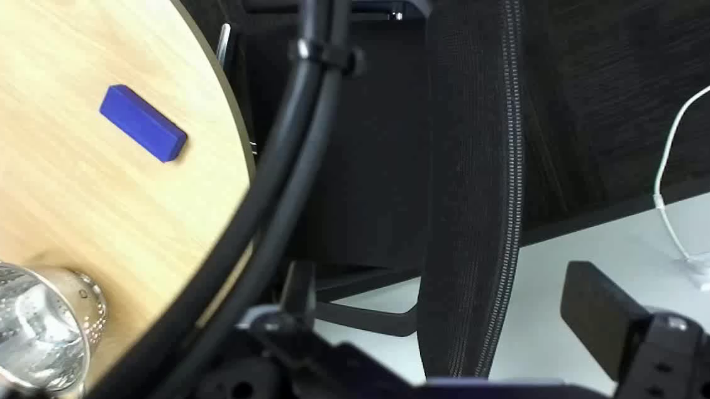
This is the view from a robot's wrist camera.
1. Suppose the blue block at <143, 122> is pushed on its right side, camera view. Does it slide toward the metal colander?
yes
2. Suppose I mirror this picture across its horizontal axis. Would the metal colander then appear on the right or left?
left
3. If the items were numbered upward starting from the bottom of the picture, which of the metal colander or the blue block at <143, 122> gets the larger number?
the blue block
